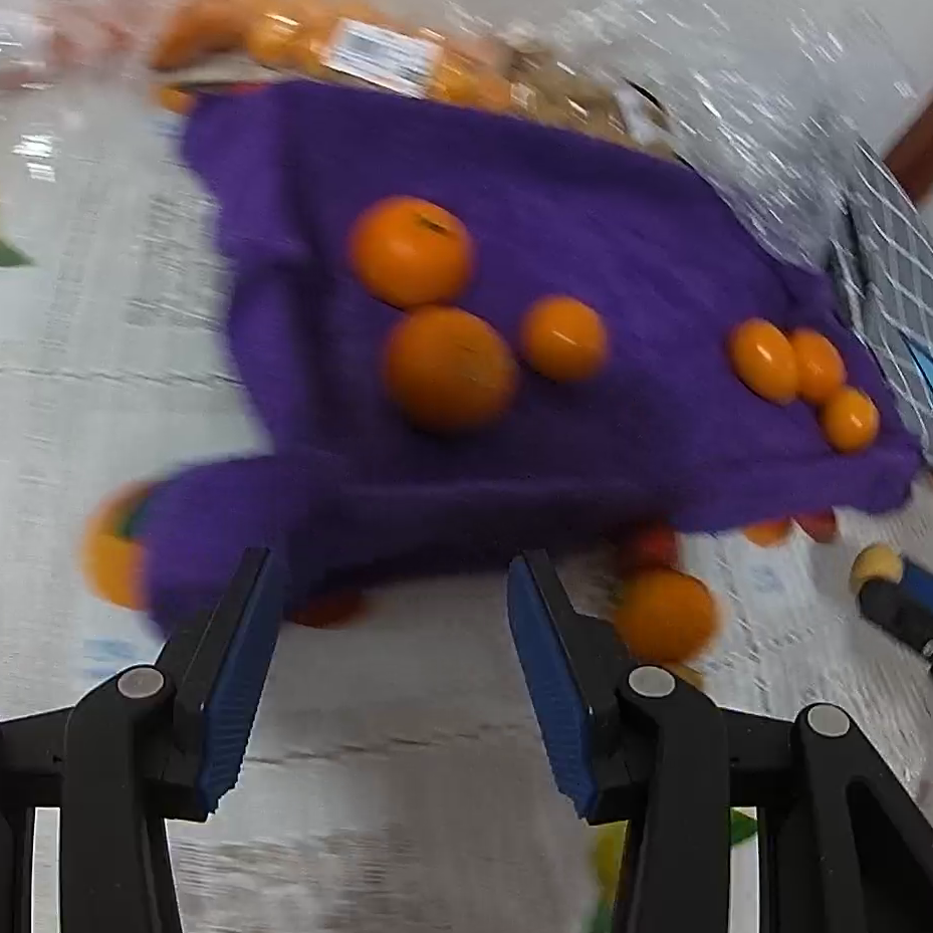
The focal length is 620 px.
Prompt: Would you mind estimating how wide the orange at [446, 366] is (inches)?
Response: 1.5 inches

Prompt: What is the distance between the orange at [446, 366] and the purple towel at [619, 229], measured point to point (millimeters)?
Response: 191 millimeters

